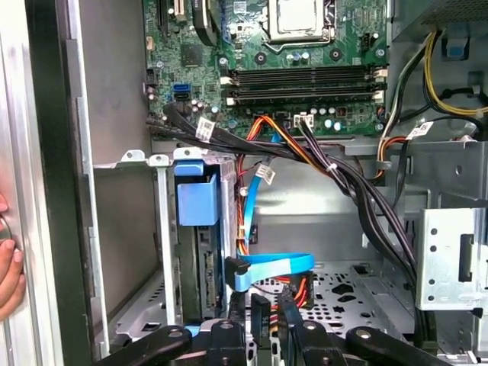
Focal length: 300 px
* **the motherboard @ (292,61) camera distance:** 12.0 inches
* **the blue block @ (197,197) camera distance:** 7.2 inches
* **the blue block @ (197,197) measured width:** 0.9 inches
